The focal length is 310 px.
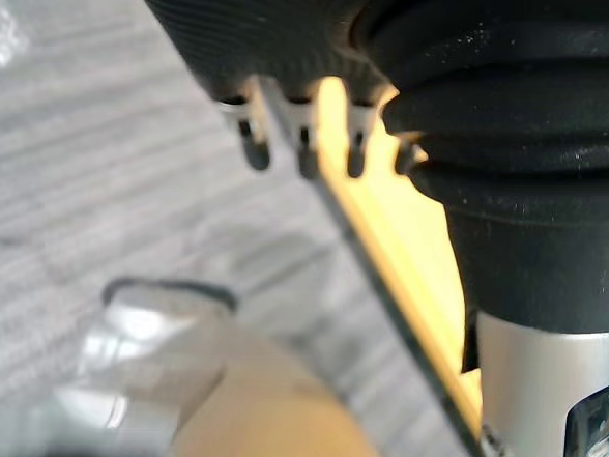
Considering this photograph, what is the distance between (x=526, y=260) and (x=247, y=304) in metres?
0.52

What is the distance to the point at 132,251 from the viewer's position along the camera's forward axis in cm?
52.5

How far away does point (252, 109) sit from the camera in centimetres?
13.8

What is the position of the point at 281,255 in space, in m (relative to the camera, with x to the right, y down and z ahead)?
(-0.043, 0.052, 0.594)

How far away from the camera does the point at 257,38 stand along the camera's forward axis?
0.09m

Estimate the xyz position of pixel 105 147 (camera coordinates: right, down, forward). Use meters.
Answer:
(-0.339, -0.137, 0.557)

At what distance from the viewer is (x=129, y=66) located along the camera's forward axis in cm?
60.9

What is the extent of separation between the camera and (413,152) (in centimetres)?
12.9

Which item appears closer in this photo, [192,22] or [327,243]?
[192,22]

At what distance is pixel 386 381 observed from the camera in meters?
0.59

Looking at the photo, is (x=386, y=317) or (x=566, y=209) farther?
(x=386, y=317)

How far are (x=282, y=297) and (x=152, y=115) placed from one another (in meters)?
0.41

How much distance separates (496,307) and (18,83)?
0.75 metres

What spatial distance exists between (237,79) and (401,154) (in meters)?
0.07

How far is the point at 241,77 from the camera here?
10.8cm

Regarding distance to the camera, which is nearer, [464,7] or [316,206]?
[464,7]

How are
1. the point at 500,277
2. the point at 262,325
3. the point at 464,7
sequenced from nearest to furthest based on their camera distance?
the point at 464,7 < the point at 500,277 < the point at 262,325

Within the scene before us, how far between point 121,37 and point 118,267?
438mm

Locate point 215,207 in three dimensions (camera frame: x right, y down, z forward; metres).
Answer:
(-0.161, -0.037, 0.583)

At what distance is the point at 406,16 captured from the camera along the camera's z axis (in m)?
0.06

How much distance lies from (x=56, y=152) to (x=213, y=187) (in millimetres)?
247

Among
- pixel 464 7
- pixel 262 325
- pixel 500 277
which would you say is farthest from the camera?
pixel 262 325

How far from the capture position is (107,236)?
521 mm
